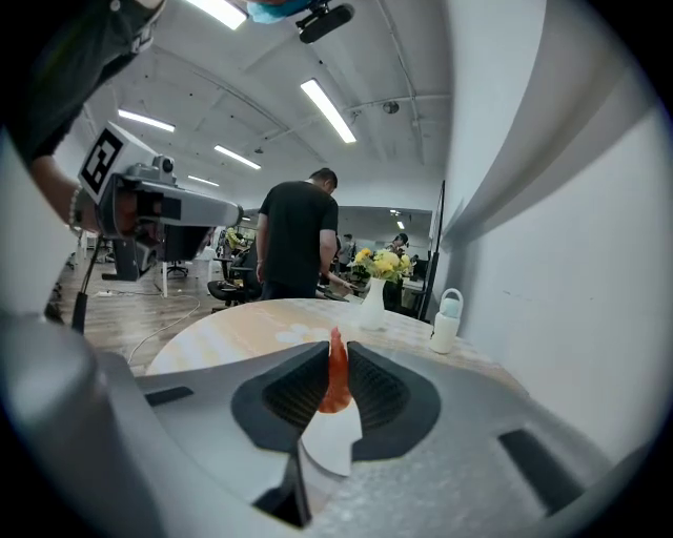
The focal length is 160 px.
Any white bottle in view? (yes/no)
Yes

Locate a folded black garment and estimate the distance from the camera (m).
There isn't a folded black garment in this view.

